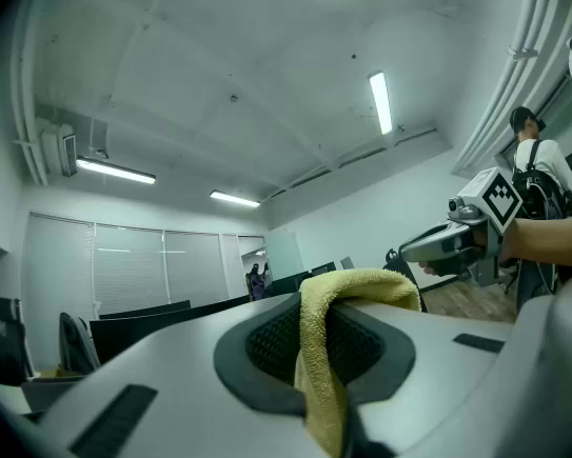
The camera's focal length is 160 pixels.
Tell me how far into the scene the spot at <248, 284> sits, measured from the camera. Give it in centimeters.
376
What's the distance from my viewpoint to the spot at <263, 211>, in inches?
196
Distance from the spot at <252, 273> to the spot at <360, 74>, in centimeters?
447
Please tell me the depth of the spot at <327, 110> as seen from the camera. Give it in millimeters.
2129
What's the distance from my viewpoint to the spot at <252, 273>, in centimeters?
391
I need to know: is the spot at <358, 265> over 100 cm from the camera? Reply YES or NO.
YES.
